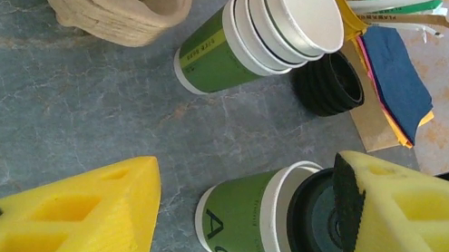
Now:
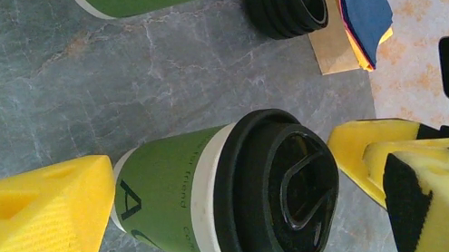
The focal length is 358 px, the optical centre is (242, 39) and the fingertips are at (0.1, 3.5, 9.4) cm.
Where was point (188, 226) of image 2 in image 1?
[258, 239]
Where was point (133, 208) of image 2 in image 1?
[217, 229]
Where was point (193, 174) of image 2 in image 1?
[261, 202]
